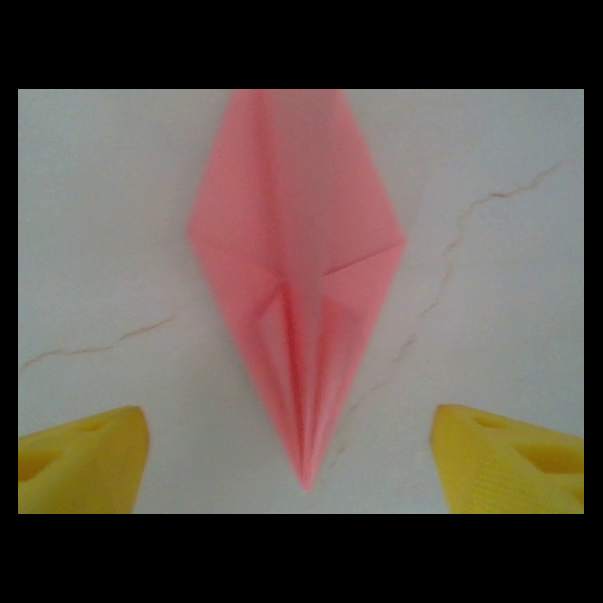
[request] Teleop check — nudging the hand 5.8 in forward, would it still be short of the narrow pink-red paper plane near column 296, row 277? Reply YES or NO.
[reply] NO.
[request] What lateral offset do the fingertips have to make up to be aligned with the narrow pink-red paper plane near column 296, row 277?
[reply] Right: 0.2 in.
